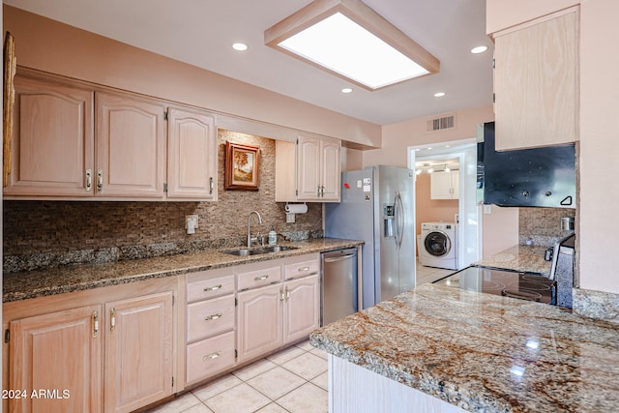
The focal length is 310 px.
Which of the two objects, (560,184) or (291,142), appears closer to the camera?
(560,184)

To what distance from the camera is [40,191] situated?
1.83 meters

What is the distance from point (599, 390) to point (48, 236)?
2767mm

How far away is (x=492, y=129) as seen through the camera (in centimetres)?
141

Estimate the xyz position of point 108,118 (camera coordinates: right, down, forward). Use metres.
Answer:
(-1.33, -0.58, 2.08)

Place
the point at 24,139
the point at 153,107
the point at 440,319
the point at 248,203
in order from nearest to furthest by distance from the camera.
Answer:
the point at 440,319, the point at 24,139, the point at 153,107, the point at 248,203

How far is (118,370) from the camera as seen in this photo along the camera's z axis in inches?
74.0

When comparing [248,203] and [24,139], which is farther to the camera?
[248,203]

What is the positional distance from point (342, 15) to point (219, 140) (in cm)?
173

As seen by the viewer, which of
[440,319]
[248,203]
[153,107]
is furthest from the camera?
[248,203]

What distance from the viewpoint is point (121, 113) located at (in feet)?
6.98

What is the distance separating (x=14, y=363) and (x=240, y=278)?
4.32 ft

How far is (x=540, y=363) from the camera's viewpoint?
0.83 metres

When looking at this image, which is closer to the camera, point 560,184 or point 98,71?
point 560,184

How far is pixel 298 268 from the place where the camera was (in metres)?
2.93

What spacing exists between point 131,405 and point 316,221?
8.71ft

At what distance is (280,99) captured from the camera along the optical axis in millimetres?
3137

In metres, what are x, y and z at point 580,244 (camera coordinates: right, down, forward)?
(0.99, 0.14, 1.15)

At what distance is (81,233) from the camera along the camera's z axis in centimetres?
222

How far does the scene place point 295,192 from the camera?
11.0ft

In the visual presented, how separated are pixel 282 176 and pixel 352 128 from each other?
3.83 feet

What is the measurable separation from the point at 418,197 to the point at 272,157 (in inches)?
196

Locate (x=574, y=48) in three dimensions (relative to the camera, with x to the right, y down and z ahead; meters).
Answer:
(0.98, -0.58, 1.16)
